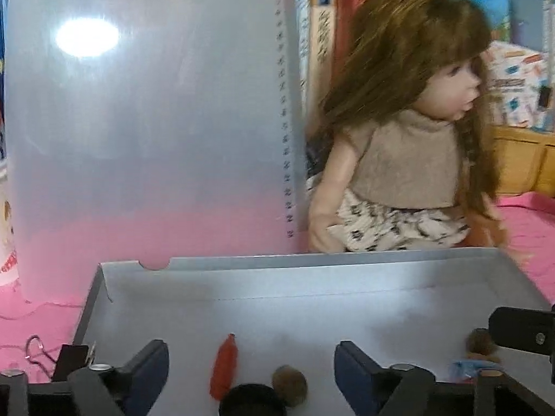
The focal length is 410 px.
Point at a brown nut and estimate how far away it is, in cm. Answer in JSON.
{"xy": [290, 384], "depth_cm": 20.2}
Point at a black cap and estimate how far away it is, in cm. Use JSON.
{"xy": [252, 414], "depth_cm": 18.8}
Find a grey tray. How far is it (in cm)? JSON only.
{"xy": [365, 278], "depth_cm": 27.2}
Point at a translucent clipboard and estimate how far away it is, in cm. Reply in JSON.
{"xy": [148, 126], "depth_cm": 27.5}
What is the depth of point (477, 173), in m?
0.304
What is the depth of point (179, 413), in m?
0.196
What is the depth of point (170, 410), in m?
0.196
